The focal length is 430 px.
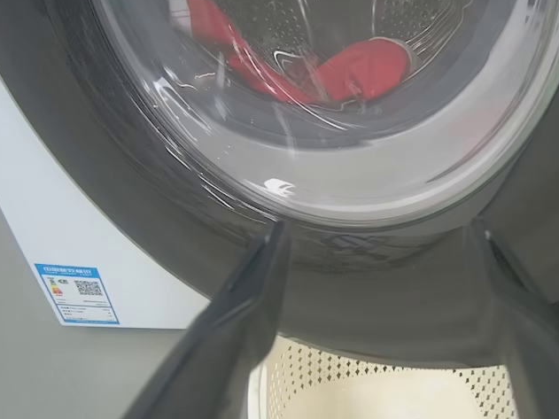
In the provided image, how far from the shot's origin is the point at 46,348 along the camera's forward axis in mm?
571

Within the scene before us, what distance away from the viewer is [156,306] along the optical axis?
549mm

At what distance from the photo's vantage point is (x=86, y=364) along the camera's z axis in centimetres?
55.6

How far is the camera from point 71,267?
51.2 centimetres

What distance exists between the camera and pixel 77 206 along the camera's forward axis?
45.7 centimetres

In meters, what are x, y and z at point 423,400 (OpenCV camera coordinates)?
(0.180, 0.243, 0.526)

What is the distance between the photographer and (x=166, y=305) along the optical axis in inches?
21.62

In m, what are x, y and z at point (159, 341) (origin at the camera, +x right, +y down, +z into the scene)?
(-0.142, 0.162, 0.578)

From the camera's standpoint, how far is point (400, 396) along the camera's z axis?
0.53 m

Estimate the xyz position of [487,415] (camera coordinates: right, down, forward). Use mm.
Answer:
(253, 257, 497)

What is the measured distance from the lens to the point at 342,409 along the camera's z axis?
0.52 metres

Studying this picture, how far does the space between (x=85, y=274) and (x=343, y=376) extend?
318 mm

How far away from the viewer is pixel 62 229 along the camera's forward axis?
47.9cm
